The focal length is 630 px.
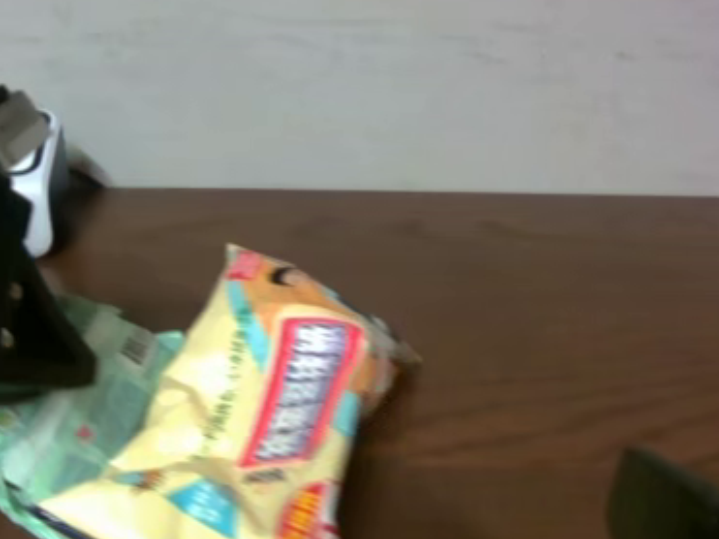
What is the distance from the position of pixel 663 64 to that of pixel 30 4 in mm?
524

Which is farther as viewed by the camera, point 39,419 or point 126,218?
point 126,218

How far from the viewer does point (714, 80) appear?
0.57 metres

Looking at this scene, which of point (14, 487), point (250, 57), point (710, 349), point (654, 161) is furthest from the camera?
point (654, 161)

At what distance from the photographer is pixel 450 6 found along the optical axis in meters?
0.52

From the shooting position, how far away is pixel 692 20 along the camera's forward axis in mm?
538

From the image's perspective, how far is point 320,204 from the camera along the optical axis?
1.879 ft

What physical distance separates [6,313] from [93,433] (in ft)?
0.28

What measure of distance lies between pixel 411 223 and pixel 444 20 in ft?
0.54

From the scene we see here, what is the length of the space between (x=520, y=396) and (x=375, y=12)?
32.3 cm

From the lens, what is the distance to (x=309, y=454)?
25.6 centimetres

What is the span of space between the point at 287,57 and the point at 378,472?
1.176 ft

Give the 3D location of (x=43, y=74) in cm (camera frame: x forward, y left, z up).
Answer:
(51.6, 27.3, 16.9)

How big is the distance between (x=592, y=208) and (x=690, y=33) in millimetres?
154

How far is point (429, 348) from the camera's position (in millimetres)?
401

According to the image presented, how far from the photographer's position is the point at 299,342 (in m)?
0.28

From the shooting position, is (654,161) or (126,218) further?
(654,161)

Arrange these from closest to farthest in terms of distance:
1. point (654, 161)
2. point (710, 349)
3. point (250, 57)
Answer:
point (710, 349) < point (250, 57) < point (654, 161)

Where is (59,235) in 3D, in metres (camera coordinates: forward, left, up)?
(0.479, 0.241, 0.027)

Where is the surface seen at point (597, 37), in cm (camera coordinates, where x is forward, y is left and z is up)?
(53.9, -19.0, 18.7)

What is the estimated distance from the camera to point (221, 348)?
11.38 inches

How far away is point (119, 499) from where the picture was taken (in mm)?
227
